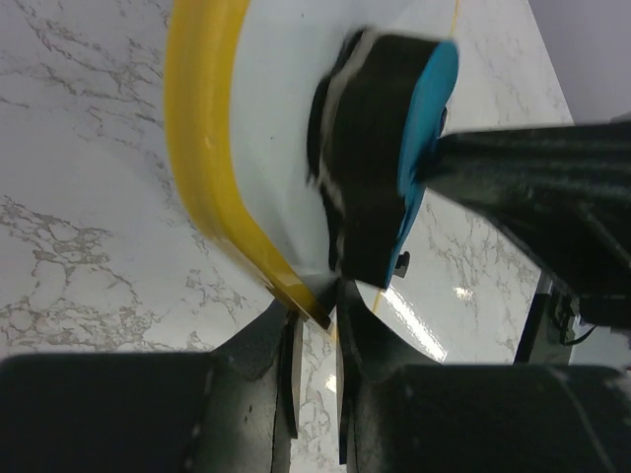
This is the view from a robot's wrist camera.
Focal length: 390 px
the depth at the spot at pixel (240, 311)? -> 25.2 centimeters
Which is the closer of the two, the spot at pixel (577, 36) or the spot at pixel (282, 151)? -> The spot at pixel (282, 151)
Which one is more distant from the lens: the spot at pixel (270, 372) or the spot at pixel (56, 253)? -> The spot at pixel (56, 253)
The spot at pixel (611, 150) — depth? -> 8.7 centimeters
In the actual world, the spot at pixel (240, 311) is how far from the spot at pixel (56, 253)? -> 10.8 centimeters
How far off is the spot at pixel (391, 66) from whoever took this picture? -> 7.9 centimeters
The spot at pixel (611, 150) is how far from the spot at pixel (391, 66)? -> 5.4 centimeters
